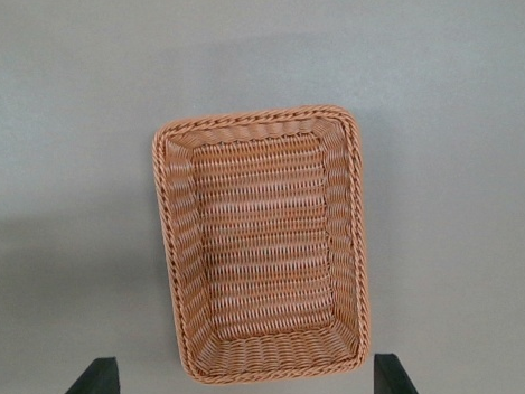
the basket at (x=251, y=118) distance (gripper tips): 38.0 centimeters
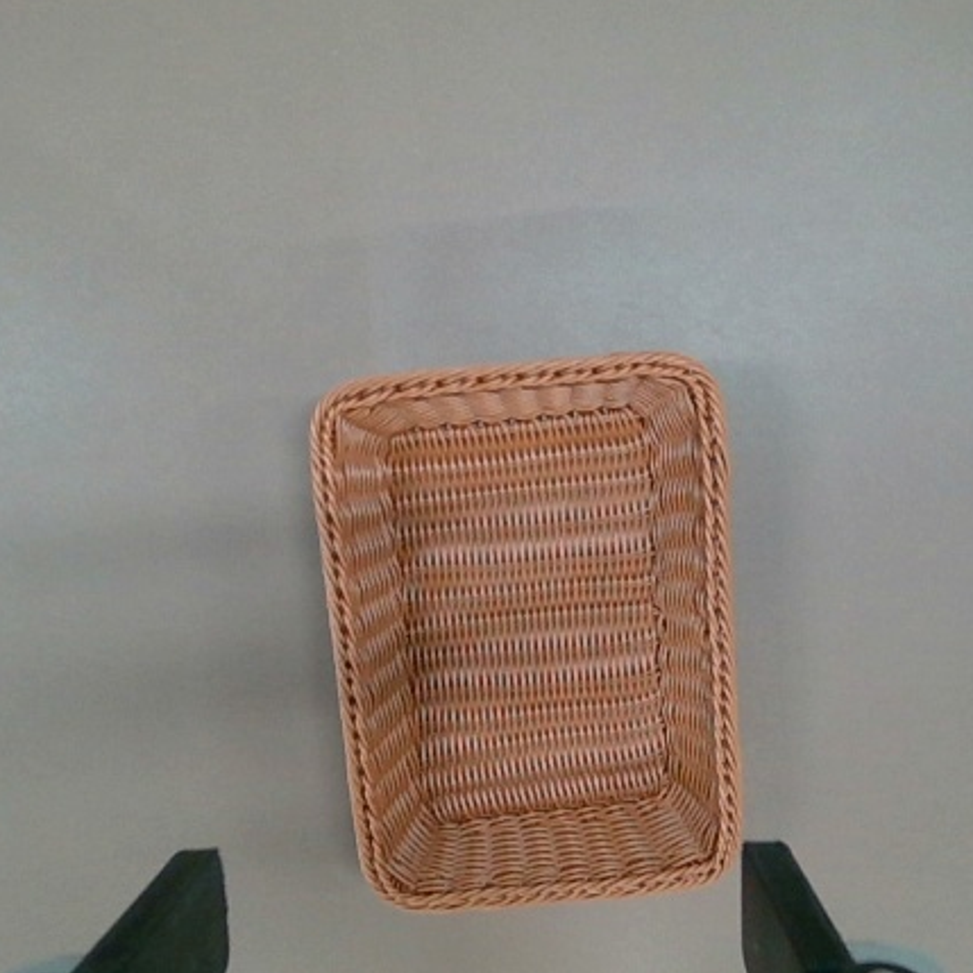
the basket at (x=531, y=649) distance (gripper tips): 43.3 centimeters
